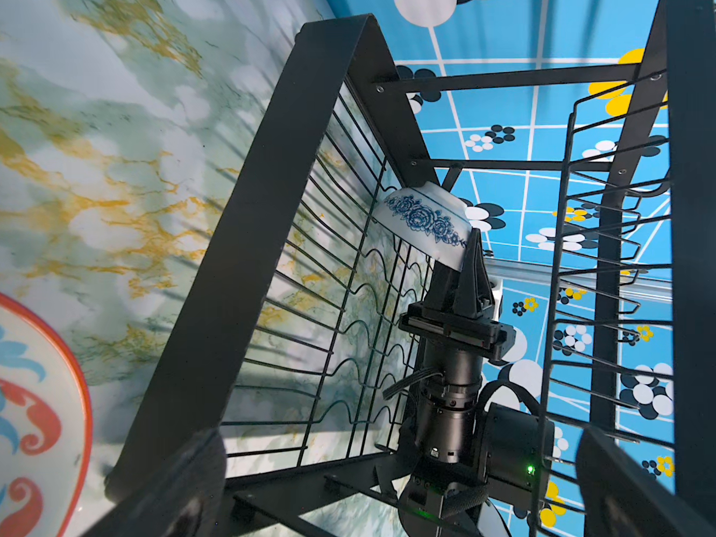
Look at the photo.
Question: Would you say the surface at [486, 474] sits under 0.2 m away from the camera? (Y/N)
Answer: N

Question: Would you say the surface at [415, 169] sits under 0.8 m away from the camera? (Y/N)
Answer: Y

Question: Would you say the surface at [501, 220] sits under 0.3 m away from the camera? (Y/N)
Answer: N

